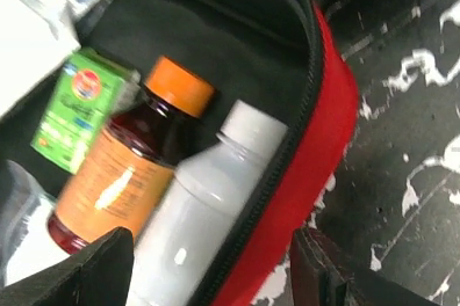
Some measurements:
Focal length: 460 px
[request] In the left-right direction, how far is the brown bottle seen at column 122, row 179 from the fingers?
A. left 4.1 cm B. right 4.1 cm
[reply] A
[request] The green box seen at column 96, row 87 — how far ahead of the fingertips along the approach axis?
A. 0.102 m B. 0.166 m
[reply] A
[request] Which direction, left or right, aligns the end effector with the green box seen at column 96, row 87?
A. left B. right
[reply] A
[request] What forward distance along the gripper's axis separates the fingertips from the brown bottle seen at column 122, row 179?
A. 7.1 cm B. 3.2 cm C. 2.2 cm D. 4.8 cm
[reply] D
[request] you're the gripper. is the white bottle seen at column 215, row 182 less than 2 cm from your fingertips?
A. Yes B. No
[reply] B
